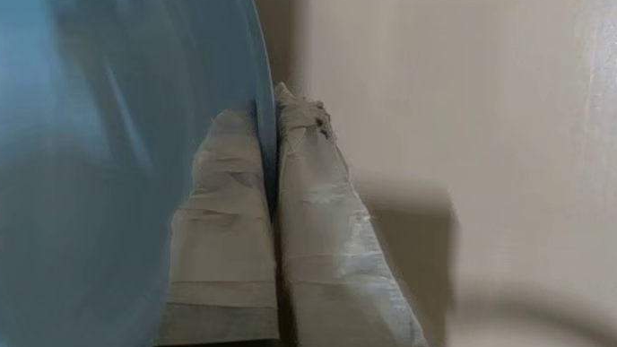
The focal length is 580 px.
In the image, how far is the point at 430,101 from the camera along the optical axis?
0.185m

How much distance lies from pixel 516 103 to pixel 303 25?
6.8cm

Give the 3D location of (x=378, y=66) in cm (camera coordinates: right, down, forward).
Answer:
(2.1, -3.4, 18.5)

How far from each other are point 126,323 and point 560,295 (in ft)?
0.438

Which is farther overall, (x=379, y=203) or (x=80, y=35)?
(x=379, y=203)

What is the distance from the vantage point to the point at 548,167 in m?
0.184

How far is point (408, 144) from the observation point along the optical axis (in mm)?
189

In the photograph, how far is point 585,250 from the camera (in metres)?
0.188

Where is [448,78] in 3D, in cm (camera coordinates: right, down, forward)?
(4.2, -2.9, 18.3)

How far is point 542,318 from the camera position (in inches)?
7.69

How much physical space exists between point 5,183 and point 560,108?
170 millimetres

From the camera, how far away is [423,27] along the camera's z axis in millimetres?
180

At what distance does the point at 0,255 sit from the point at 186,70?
0.294 ft

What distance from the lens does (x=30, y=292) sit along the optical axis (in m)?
0.172

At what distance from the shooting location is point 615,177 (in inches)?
7.14

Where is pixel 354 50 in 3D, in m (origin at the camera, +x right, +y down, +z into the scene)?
(0.014, -0.039, 0.184)

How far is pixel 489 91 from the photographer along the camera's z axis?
18.1 centimetres

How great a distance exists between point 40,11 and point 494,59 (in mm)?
135

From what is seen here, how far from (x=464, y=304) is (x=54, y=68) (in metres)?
0.150
